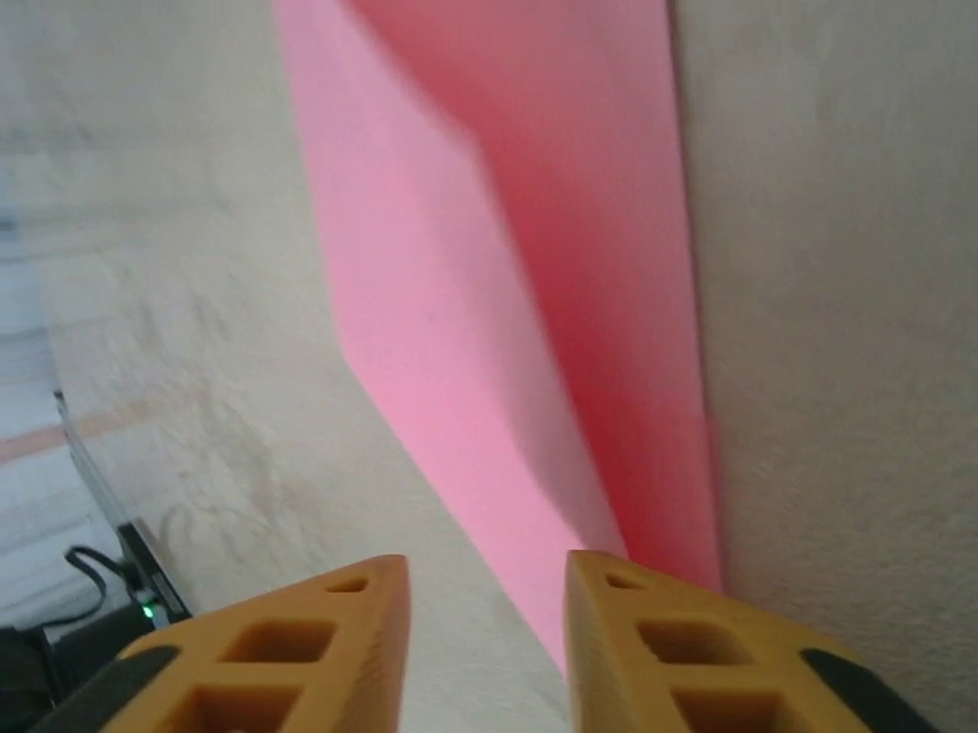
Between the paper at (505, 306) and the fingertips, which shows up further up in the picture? In the picture, the paper at (505, 306) appears further up.
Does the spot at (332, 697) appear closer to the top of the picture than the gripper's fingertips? No.
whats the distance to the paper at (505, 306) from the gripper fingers 4.7 cm, roughly.
